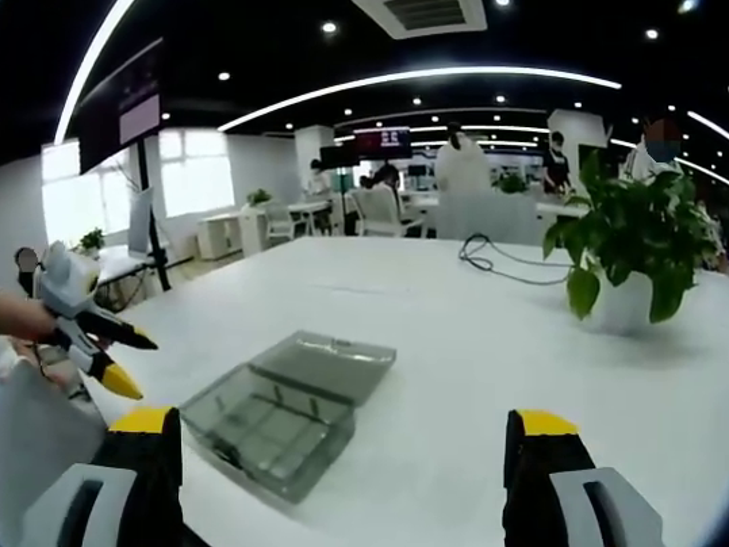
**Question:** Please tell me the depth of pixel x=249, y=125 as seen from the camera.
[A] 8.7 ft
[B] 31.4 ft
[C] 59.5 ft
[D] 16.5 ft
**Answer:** D

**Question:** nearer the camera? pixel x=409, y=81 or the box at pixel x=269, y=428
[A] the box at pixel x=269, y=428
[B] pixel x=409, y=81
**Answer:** A

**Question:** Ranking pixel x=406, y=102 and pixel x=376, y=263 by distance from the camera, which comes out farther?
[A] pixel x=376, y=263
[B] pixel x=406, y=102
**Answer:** B

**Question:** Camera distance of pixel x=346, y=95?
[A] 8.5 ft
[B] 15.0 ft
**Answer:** B

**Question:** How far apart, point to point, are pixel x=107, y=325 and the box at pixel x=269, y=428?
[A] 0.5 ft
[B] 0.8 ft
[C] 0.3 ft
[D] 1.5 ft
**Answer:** B

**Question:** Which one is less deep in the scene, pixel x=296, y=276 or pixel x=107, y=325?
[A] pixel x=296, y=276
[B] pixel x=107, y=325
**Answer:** B

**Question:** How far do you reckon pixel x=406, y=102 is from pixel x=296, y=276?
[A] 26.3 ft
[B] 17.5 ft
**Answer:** B

